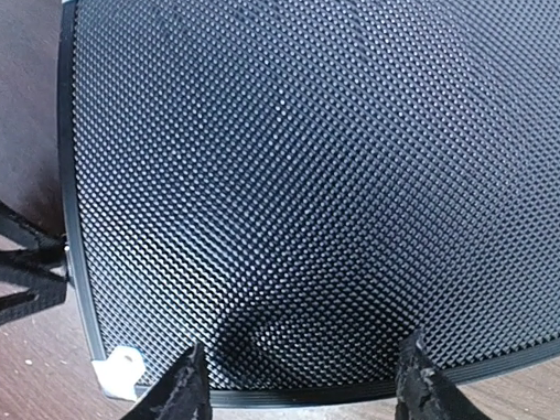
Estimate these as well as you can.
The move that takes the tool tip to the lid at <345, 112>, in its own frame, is 12 mm to the right, 60 mm up and 34 mm forward.
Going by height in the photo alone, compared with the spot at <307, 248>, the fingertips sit lower.
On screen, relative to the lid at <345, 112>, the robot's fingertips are lower.
